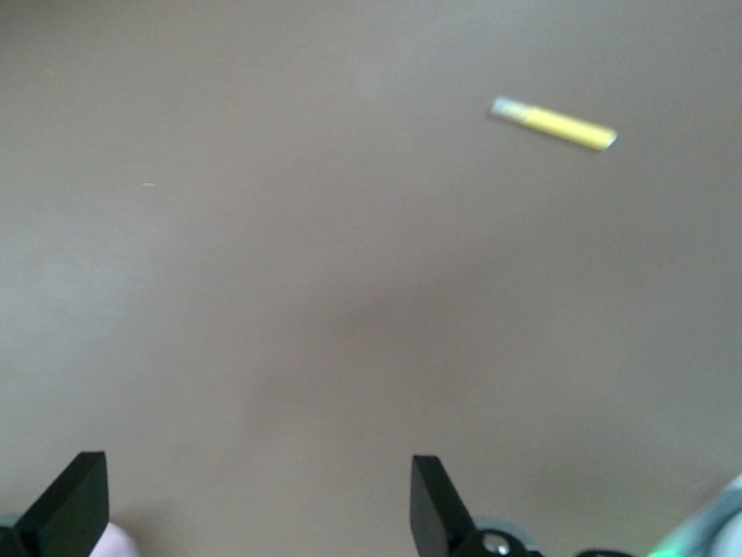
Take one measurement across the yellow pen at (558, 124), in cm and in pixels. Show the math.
Physical span ≈ 13.5 cm
Edge pixels: (492, 103), (613, 142)
Span in pixels = √((613 - 492)² + (142 - 103)²) = 127 px
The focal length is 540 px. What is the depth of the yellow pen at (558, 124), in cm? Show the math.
Depth = focal length · physical span / span in pixels = 540 · 13.5 / 127 = 57.4 cm
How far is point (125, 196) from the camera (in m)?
0.50
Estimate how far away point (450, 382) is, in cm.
54.3
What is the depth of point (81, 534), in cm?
13.1
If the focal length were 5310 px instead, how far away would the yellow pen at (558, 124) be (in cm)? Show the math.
Depth = focal length · physical span / span in pixels = 5310 · 13.5 / 127 = 564.4 cm
